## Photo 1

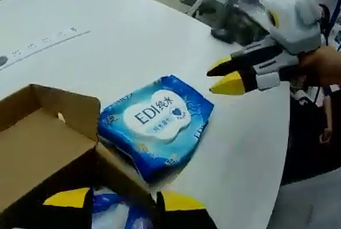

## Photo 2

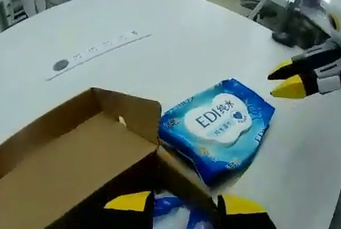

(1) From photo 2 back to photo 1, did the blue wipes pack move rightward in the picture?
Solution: no
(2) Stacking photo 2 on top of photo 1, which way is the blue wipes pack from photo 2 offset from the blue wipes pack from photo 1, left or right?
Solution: right
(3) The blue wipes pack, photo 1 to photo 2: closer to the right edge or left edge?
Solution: right edge
